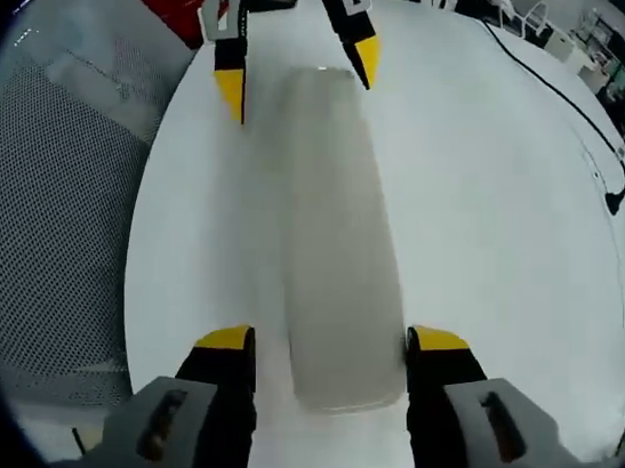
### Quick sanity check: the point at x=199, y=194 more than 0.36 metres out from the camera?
no

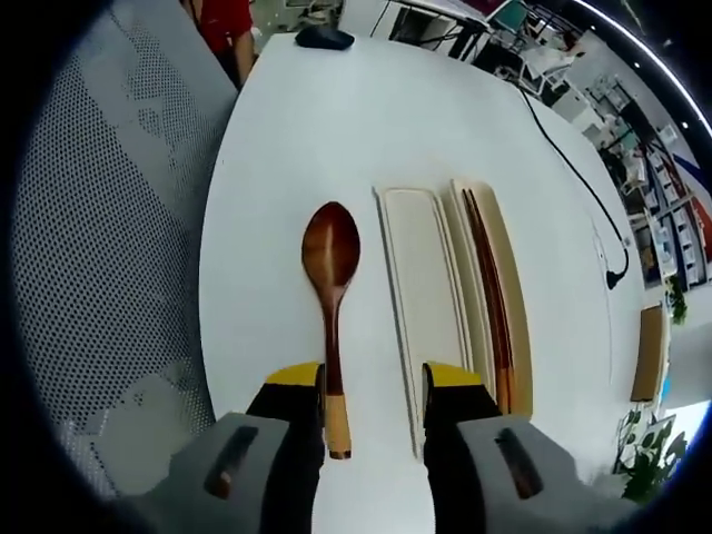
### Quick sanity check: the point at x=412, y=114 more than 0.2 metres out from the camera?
yes

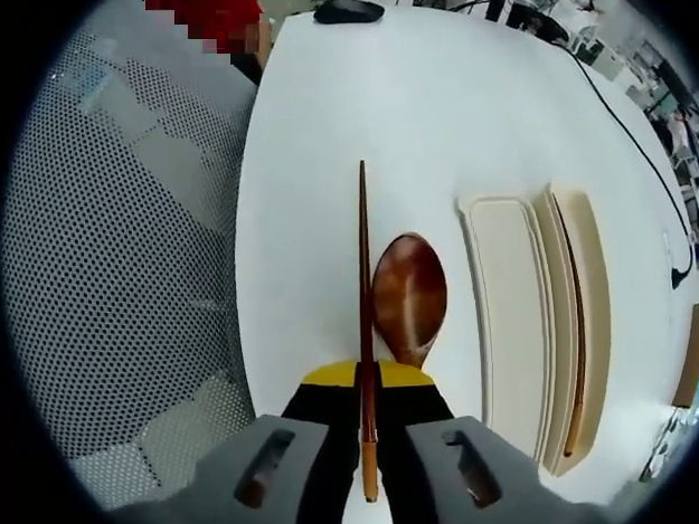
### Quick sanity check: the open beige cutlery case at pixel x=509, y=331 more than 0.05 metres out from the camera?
yes

